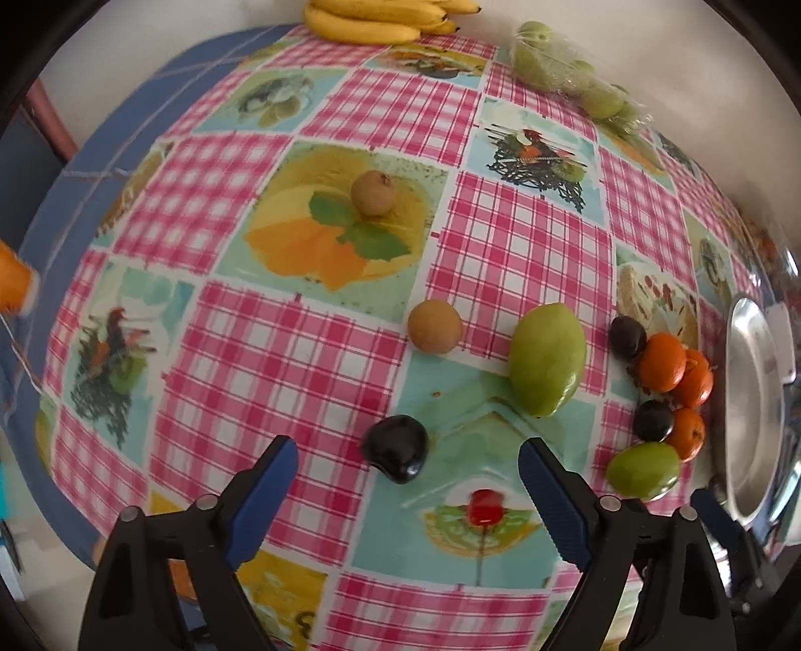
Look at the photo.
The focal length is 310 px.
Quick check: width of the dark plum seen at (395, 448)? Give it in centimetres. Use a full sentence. The width of the dark plum seen at (395, 448) is 2.8 centimetres.
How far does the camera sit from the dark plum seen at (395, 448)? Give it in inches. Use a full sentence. From where the picture was taken, the dark plum seen at (395, 448) is about 4.7 inches away.
